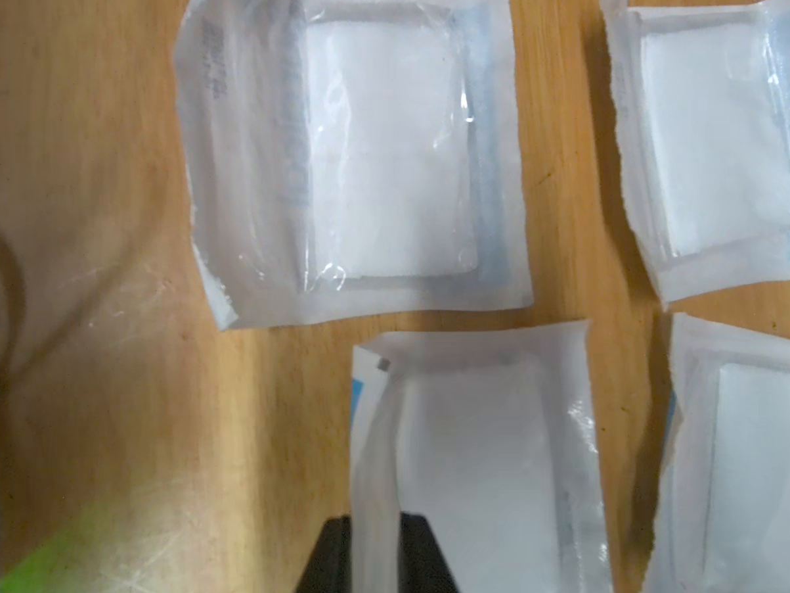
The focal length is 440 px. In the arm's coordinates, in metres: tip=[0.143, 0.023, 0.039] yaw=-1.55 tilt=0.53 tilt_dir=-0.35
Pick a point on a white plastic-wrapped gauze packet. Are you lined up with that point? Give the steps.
White plastic-wrapped gauze packet: pixel (349, 98)
Where the gripper would land: (340, 473)
Error right in the image ≈ 0.003 m
Error up in the image ≈ 0.106 m
Image right, in the arm's axes = (cos(yaw), sin(yaw)) = (cos(-1.55), sin(-1.55)) = (0.021, -1.000)
Image up, in the arm's axes = (-sin(yaw), cos(yaw)) = (1.000, 0.021)
Move = error right · image right + error up · image up = 0.003 · (0.021, -1.000) + 0.106 · (1.000, 0.021) = (0.106, -0.001) m
New position = tip + move = (0.143, 0.023) + (0.106, -0.001) = (0.249, 0.022) m
Length of the move = √(0.106² + (-0.001)²) = 0.106 m
Lined up (within 0.02 m)? 0.106 ≥ 0.02, so no
